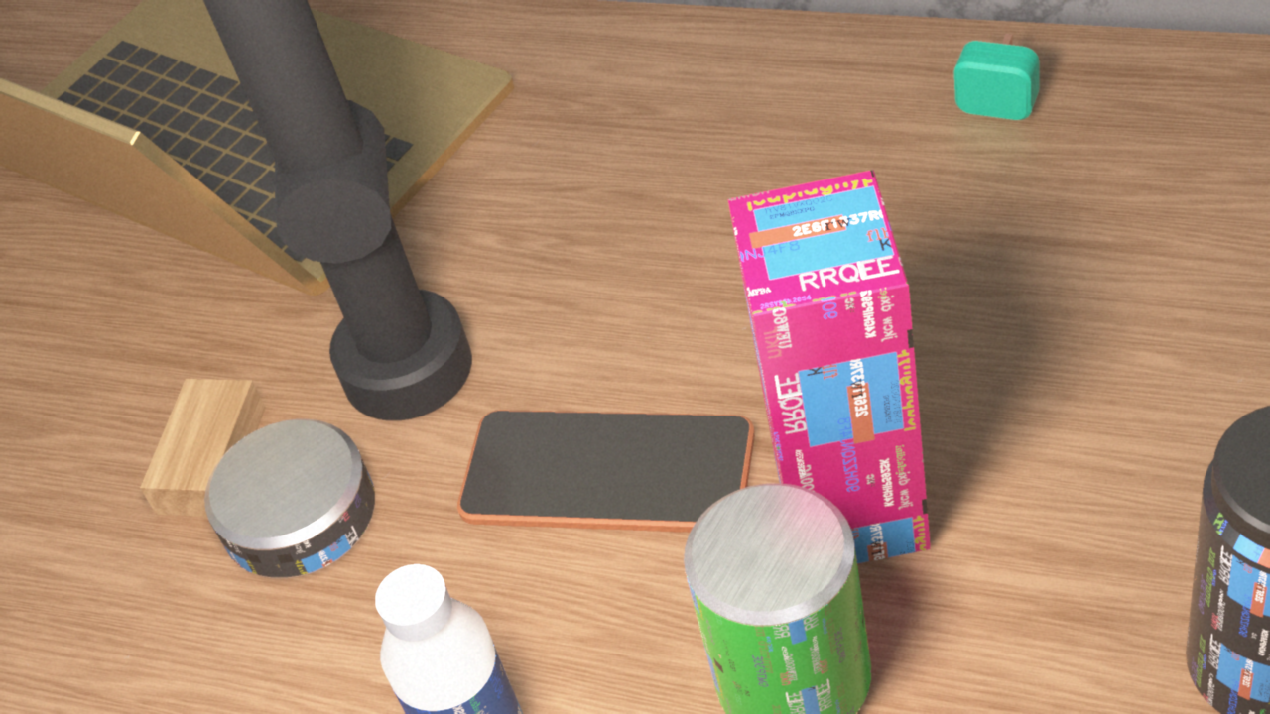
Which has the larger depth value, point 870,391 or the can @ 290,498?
the can @ 290,498

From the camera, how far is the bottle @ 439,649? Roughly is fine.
79 centimeters

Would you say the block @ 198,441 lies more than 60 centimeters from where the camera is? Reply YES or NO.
YES

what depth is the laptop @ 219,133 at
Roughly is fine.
120 centimeters

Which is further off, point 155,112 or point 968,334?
point 155,112

